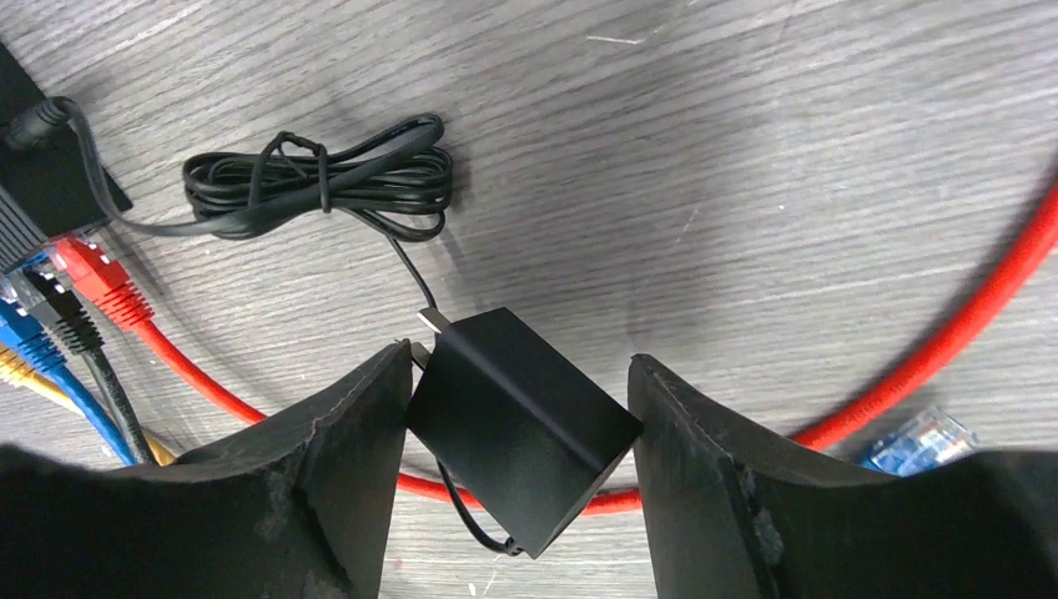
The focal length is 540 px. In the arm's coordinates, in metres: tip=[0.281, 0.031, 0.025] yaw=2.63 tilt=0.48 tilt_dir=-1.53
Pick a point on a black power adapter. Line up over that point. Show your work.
Black power adapter: pixel (519, 429)
Going straight down, the gripper lands at: (520, 362)
Error right in the image ≈ 0.010 m
Error up in the image ≈ 0.005 m, ignoring height (the point only appears below the landing spot because of the viewpoint)
Image right, in the arm's axes = (cos(yaw), sin(yaw)) = (cos(2.63), sin(2.63)) = (-0.872, 0.490)
Image up, in the arm's axes = (-sin(yaw), cos(yaw)) = (-0.490, -0.872)
Move = error right × image right + error up × image up = 0.010 × (-0.872, 0.490) + 0.005 × (-0.490, -0.872) = (-0.011, 0.001) m
New position = tip + move = (0.281, 0.031) + (-0.011, 0.001) = (0.270, 0.032) m
Distance to move = √((-0.011)² + 0.001²) = 0.011 m
Already lined up (within 0.02 m)? 0.011 < 0.02, so yes
